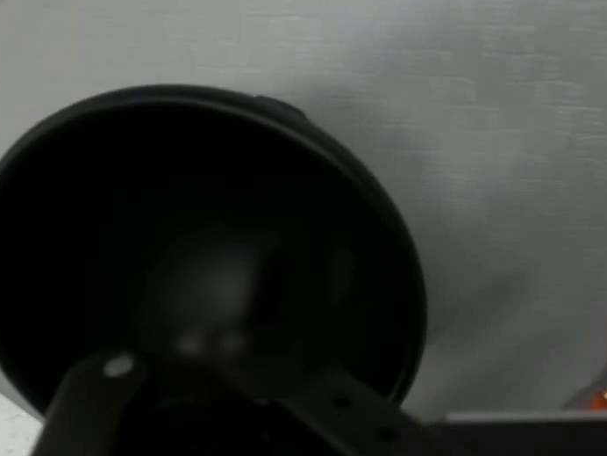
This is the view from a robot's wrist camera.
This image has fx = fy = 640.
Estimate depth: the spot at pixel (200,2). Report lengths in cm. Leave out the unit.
19.7

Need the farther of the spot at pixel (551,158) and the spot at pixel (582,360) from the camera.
spot at pixel (582,360)

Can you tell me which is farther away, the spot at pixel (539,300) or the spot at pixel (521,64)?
spot at pixel (539,300)

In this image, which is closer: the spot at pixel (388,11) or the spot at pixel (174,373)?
spot at pixel (174,373)

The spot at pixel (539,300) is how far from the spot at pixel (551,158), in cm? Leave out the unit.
5.5

